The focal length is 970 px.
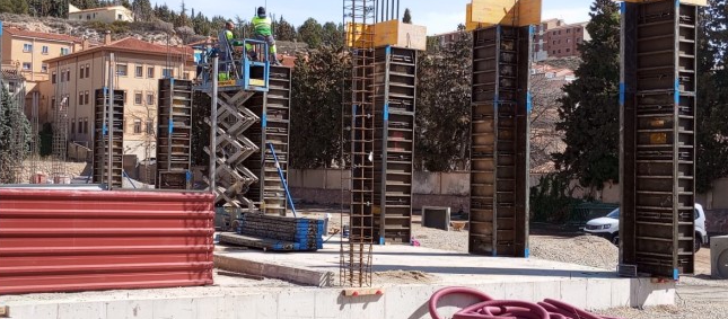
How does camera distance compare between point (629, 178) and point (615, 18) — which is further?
point (615, 18)

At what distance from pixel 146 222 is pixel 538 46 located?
17.0 meters

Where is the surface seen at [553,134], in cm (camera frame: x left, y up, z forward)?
(-1002, 132, 5197)

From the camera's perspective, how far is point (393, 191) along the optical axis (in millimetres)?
21794

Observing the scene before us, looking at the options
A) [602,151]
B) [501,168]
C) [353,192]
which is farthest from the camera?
[602,151]

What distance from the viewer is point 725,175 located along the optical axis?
1677 inches

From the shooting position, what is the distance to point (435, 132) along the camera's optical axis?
49.7m

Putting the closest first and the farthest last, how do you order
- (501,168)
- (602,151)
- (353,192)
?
1. (353,192)
2. (501,168)
3. (602,151)

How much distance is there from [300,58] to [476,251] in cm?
4043

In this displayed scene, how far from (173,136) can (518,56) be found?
52.5ft

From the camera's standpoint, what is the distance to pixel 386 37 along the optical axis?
21.6 m

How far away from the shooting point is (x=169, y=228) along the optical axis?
43.3 ft

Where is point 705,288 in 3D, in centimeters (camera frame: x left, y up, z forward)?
(-704, -265, 2044)

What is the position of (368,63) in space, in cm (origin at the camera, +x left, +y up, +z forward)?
(-7, 160, 1621)

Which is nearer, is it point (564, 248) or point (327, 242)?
point (327, 242)

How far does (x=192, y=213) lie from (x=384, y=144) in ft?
28.1

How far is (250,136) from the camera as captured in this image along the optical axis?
27.0 m

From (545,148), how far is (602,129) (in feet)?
56.0

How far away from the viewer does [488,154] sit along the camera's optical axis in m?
20.1

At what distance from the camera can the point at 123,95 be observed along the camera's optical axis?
3703 centimetres

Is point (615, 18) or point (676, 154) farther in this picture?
point (615, 18)

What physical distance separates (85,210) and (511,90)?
1046 cm

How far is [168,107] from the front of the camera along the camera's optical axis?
104ft
